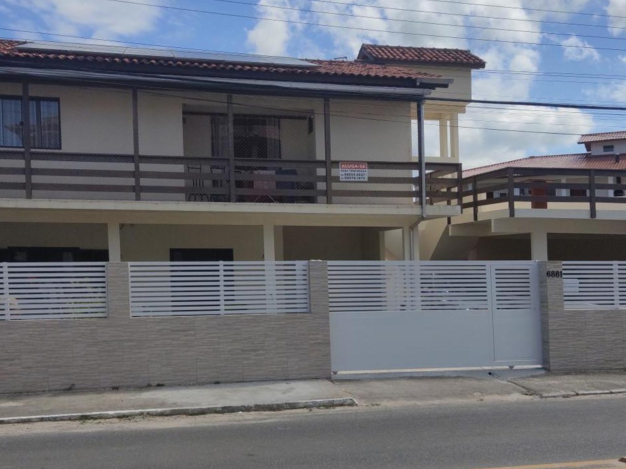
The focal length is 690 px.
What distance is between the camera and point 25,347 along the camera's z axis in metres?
10.4

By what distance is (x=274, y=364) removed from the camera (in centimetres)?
1136

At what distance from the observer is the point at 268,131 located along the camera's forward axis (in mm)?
17417

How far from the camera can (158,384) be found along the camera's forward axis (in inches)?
427

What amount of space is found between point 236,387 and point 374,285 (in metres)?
2.98

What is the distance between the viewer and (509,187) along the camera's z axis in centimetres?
1688

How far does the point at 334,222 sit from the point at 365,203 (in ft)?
3.73

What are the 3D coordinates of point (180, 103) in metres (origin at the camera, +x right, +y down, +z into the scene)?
(-3.10, -3.05, 16.33)

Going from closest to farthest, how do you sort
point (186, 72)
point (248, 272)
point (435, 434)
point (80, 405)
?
point (435, 434) < point (80, 405) < point (248, 272) < point (186, 72)

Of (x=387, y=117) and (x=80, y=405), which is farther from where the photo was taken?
(x=387, y=117)

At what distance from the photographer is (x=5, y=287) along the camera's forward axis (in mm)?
10479

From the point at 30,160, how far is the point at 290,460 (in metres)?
10.4

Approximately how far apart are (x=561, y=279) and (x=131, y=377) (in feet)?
25.1

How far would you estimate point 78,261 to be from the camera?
16.0 metres

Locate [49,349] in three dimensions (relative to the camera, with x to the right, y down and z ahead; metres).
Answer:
(-4.05, 1.76, 10.50)

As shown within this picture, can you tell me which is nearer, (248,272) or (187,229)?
(248,272)

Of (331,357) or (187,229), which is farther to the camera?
(187,229)

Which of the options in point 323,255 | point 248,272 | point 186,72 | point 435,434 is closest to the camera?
point 435,434

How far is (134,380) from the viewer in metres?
10.8

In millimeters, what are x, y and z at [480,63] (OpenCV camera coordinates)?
(4899, -5007, 20763)

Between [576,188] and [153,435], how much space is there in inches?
646

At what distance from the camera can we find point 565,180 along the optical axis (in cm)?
2375

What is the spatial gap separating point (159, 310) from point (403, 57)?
42.2ft
